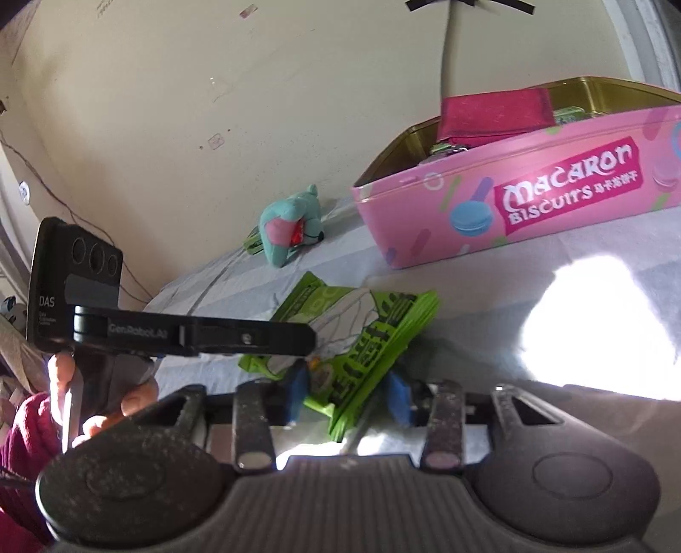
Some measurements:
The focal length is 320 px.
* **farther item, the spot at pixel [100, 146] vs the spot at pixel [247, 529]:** the spot at pixel [100, 146]
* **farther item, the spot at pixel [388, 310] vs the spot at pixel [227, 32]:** the spot at pixel [227, 32]
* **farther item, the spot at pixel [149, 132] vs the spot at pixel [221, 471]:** the spot at pixel [149, 132]
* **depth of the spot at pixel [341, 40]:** 36.2 cm
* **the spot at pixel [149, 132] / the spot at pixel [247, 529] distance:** 72.5 cm
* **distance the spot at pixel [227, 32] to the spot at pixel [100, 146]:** 45.2 cm
